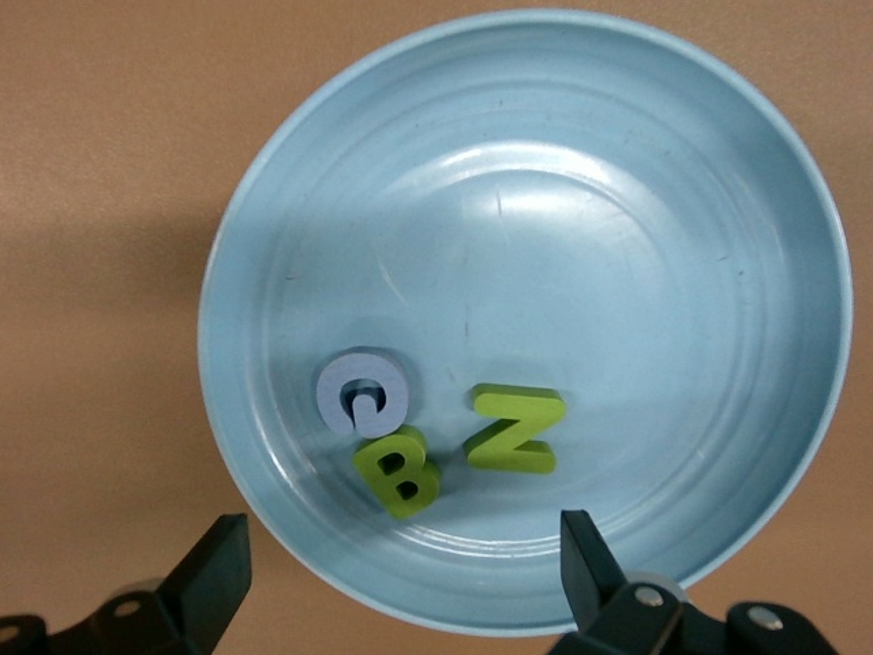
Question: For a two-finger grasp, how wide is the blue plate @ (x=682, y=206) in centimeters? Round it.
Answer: 19 centimetres

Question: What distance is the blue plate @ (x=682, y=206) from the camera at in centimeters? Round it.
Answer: 17 centimetres

